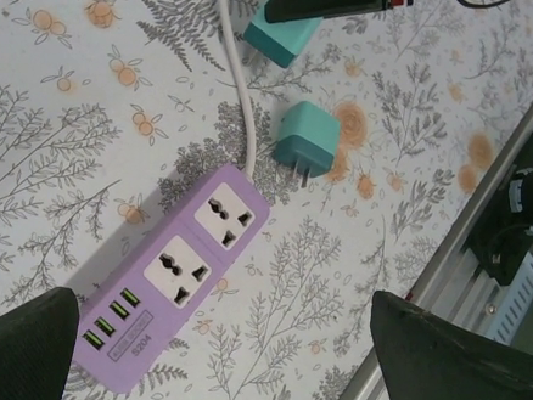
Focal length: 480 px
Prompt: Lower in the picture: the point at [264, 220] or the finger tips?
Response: the finger tips

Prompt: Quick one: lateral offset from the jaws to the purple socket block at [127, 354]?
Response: left by 5.4 cm

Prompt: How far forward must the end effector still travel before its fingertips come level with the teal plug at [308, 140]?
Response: 20.4 cm

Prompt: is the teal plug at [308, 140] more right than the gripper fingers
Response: yep

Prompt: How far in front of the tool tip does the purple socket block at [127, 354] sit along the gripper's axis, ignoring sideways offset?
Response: 4.3 cm

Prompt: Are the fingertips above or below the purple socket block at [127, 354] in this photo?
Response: above

